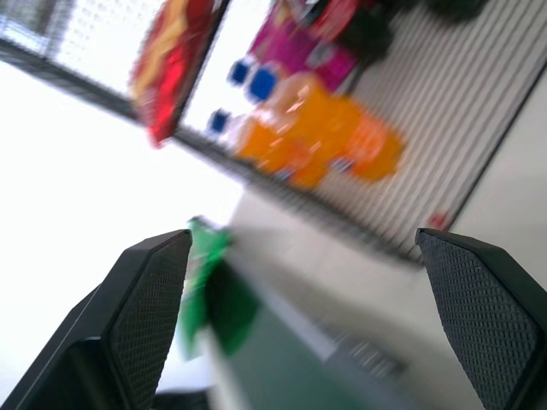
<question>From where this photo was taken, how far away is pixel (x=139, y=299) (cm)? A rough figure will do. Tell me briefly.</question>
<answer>From where the picture was taken, pixel (x=139, y=299) is about 7 cm away.</answer>
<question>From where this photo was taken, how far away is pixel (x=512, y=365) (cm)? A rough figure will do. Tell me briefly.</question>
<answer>From where the picture was taken, pixel (x=512, y=365) is about 6 cm away.</answer>
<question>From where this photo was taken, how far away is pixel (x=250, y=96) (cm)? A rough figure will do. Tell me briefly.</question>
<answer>From where the picture was taken, pixel (x=250, y=96) is about 30 cm away.</answer>
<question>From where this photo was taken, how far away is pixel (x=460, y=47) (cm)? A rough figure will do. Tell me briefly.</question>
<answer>From where the picture was taken, pixel (x=460, y=47) is about 31 cm away.</answer>
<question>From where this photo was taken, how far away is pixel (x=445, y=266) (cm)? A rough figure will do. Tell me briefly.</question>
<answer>From where the picture was taken, pixel (x=445, y=266) is about 9 cm away.</answer>
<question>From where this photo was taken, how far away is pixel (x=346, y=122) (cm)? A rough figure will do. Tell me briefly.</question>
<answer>From where the picture was taken, pixel (x=346, y=122) is about 29 cm away.</answer>
